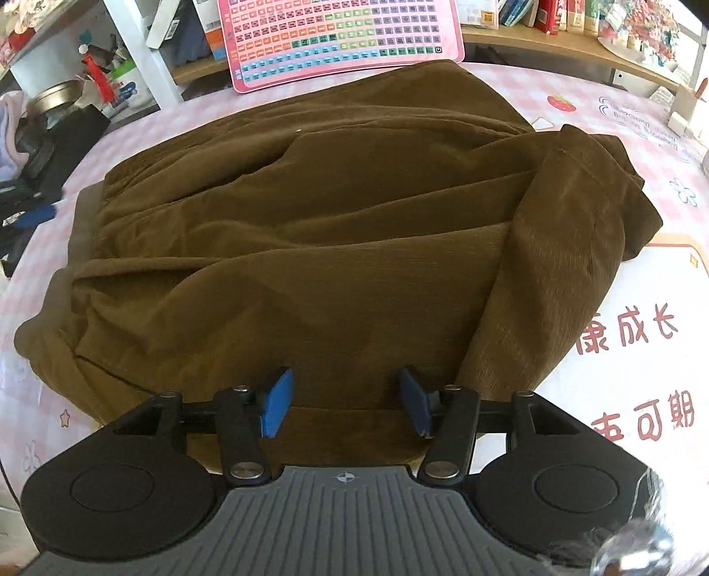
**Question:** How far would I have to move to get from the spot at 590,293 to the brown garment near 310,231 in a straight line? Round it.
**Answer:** Around 17 centimeters

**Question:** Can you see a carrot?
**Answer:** Nope

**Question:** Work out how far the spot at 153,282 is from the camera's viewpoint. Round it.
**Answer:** Around 21 centimeters

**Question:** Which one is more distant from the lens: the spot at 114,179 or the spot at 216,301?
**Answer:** The spot at 114,179

